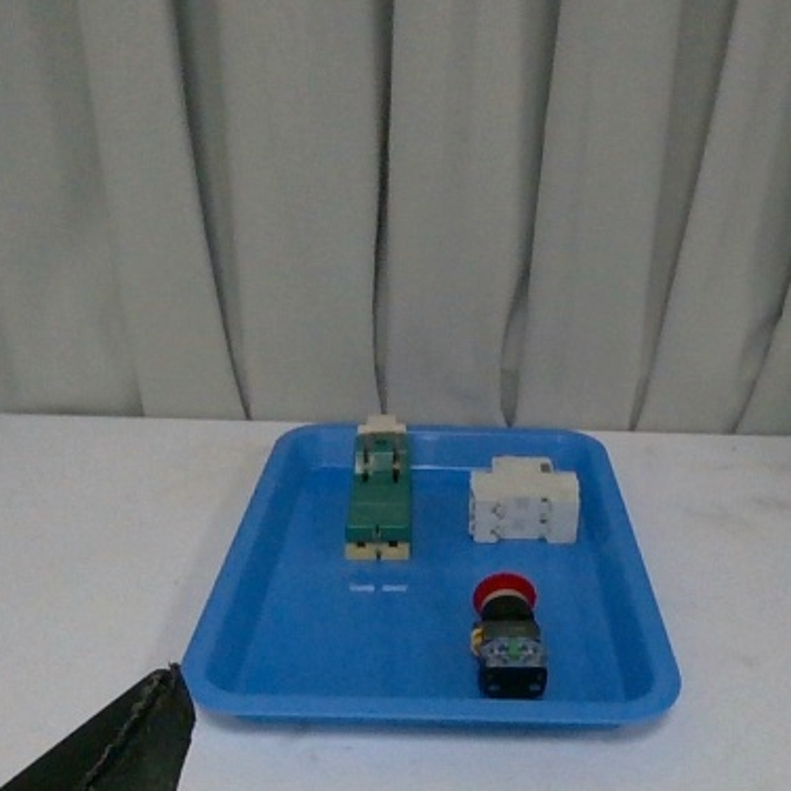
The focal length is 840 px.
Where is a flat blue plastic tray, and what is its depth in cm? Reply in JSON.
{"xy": [297, 638], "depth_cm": 51.5}
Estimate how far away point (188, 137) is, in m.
0.621
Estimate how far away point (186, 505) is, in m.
0.650
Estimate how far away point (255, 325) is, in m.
0.706
